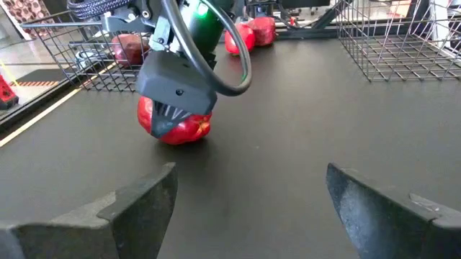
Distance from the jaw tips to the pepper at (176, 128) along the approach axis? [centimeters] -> 15.5 cm
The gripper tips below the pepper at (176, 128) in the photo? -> yes
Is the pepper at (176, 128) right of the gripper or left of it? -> left
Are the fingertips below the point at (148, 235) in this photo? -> no
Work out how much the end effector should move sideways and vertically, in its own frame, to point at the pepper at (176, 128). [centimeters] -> left 7.4 cm, down 3.2 cm
